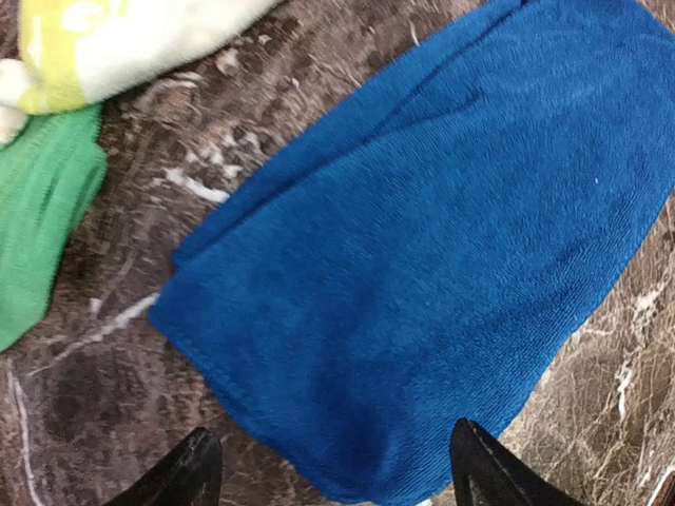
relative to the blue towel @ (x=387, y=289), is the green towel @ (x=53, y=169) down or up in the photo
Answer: up
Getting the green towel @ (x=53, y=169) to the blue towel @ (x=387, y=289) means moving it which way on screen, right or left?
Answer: right
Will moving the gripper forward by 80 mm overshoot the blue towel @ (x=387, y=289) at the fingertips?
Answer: yes
